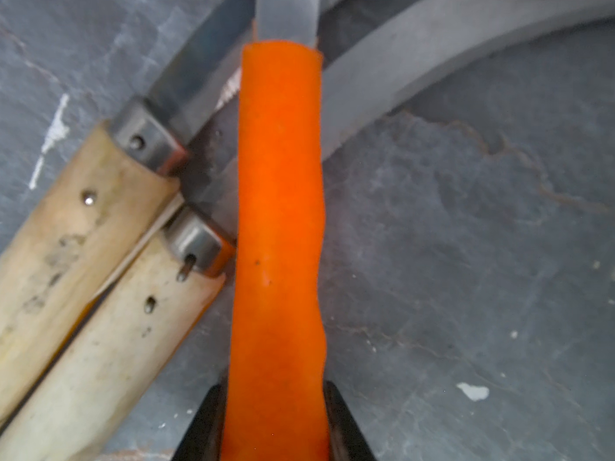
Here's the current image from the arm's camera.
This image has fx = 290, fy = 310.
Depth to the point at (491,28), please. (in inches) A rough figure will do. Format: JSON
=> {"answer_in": 3}
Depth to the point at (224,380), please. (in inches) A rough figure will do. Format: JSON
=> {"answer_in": 4}
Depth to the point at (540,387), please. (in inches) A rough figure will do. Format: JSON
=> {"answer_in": 4}
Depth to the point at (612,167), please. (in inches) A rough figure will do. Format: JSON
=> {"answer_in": 4}
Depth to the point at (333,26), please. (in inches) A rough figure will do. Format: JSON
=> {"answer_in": 3}
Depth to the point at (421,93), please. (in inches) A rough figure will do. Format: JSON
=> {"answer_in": 3}
